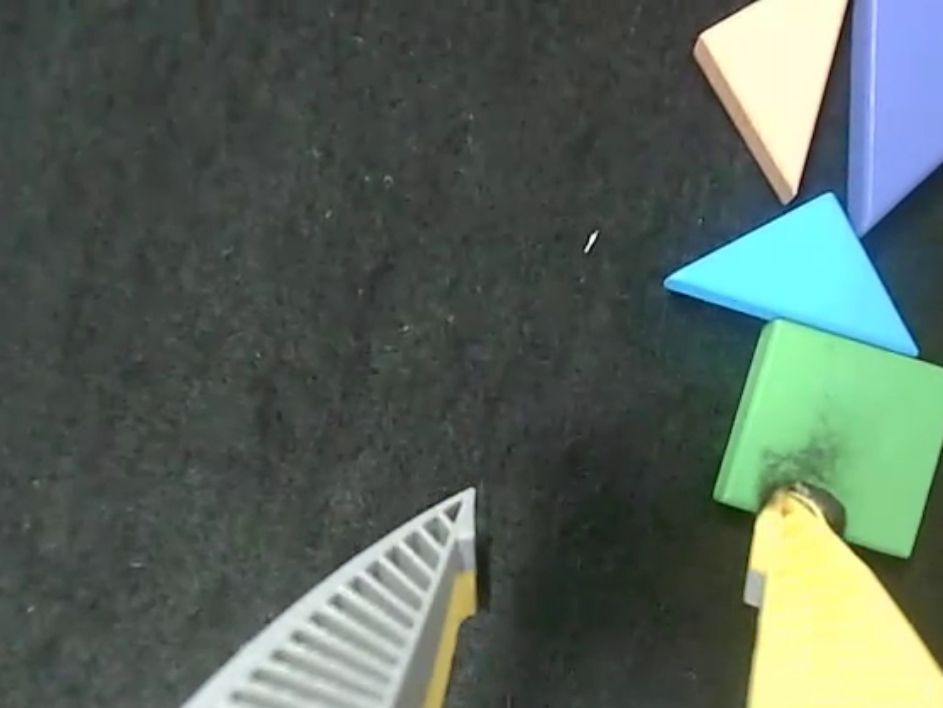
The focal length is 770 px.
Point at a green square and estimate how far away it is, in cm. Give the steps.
Location: (843, 431)
Edge pixels: (739, 407), (937, 466)
Size in the image = sqrt((937 - 739)**2 + (466 - 407)**2) = 207 px
True size ~ 3.5 cm
Depth = focal length * true size / size in the image = 770 * 3.5 / 207 = 13.0 cm
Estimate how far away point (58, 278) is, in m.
0.147
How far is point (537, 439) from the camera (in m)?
0.144
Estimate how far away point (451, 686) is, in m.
0.144
